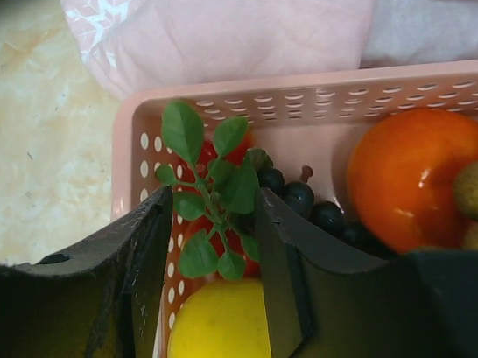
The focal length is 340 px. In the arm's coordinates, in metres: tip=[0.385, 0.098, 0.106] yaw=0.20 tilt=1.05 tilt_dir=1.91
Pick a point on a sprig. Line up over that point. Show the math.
Sprig: pixel (223, 198)
Spot straight below the gripper: (226, 198)
Error right in the picture ≈ -0.002 m
Error up in the picture ≈ 0.000 m
Picture right, in the arm's axes = (cos(yaw), sin(yaw)) = (cos(0.20), sin(0.20)) = (0.980, 0.199)
Picture up, in the arm's axes = (-sin(yaw), cos(yaw)) = (-0.199, 0.980)
Move = error right · picture right + error up · picture up = -0.002 · (0.980, 0.199) + 0.000 · (-0.199, 0.980) = (-0.002, 0.000) m
Goal = tip + move = (0.385, 0.098) + (-0.002, 0.000) = (0.383, 0.098) m
Length of the move = √((-0.002)² + 0.000²) = 0.002 m
Lined up to begin with (within 0.02 m)? 0.002 < 0.02, so yes
